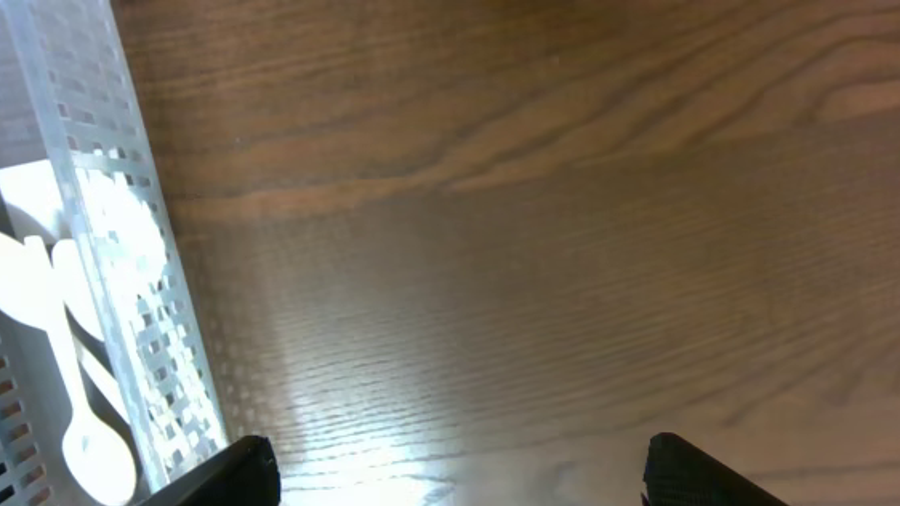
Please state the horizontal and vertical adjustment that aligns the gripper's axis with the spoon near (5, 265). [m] left by 0.240 metres, down by 0.033 metres
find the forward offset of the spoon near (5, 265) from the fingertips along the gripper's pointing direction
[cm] 18.2 centimetres
